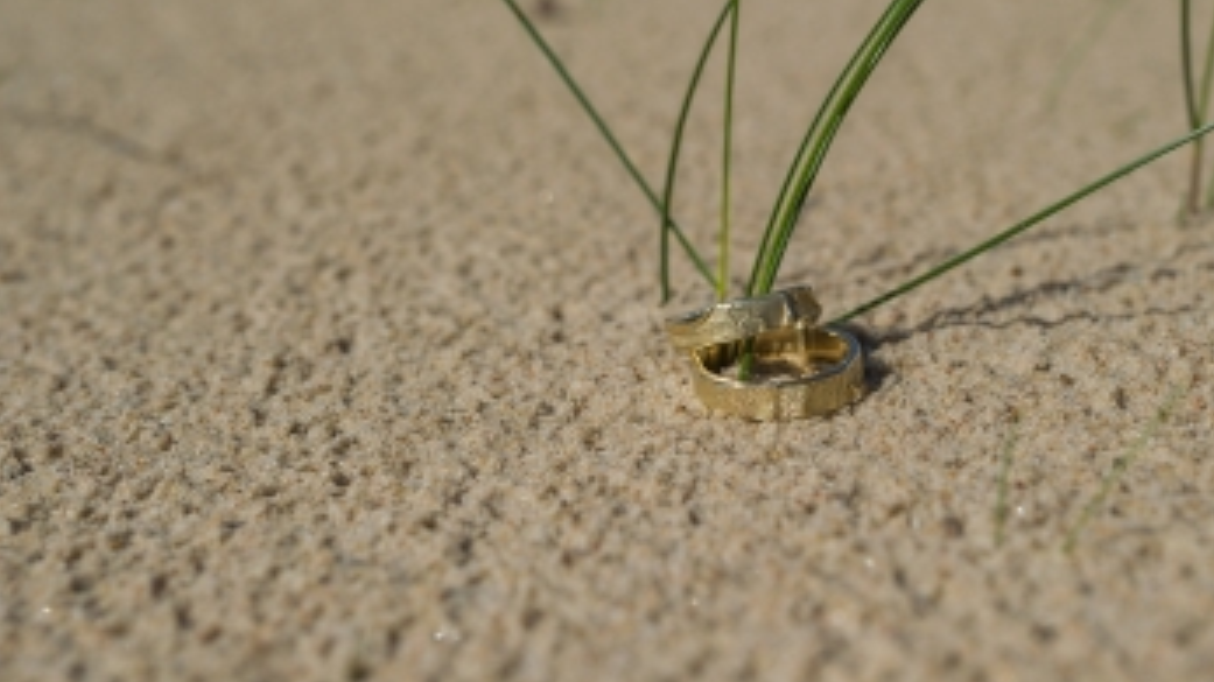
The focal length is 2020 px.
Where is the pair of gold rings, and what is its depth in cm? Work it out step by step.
Pixel: (767, 358)
Opposite edges: (669, 337), (862, 375)
Size in pixels = sqrt((862 - 669)^2 + (375 - 337)^2) = 197 px
True size: about 2.5 cm
Depth = focal length * true size / size in pixels = 2020 * 2.5 / 197 = 25.6 cm
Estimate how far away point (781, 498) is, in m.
0.23
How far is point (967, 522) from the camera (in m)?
0.23
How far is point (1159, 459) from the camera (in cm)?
23.6
